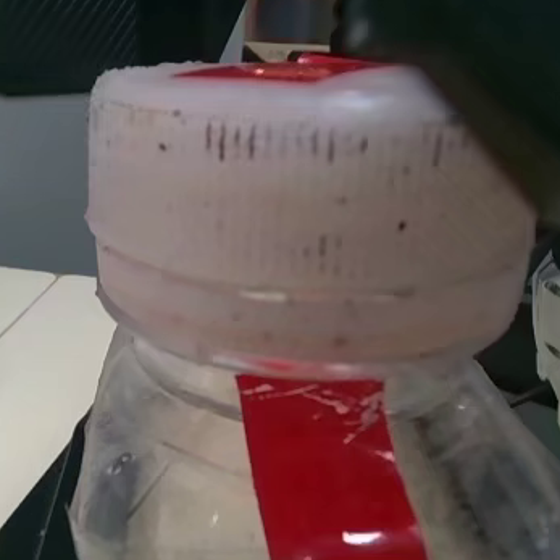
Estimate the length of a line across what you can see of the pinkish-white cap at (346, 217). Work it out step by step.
True size ≈ 4.8 cm
Edges: (87, 220), (533, 216)
Size in the image = √((533 − 87)² + (220 − 216)²) = 446 px
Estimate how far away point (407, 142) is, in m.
0.060
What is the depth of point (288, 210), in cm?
6.1
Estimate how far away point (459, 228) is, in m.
0.065
